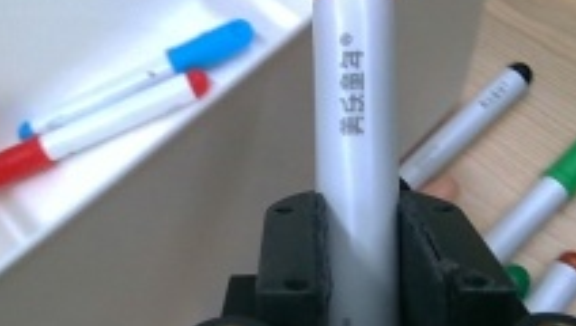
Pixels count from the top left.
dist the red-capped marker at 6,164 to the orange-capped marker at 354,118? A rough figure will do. 25 cm
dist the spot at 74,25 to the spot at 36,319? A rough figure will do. 20 cm
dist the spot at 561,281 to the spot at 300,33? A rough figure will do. 16 cm
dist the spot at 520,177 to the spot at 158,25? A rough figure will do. 21 cm
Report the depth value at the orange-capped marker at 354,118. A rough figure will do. 10 cm
